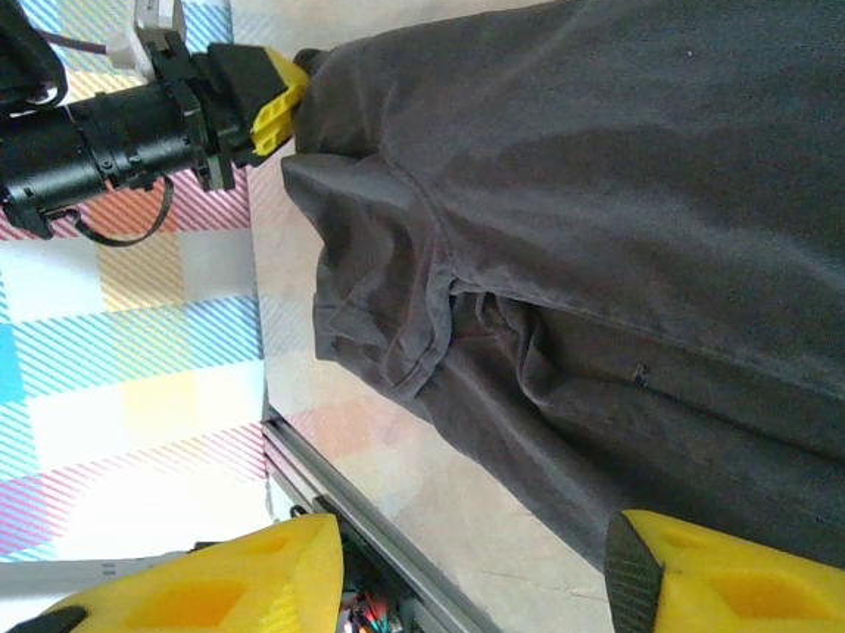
In the gripper's forward direction, the gap from the tips to the bunched sleeve at (384, 324) measures twenty-seven centimetres.
Measured against the claw, the bunched sleeve at (384, 324) lies left.
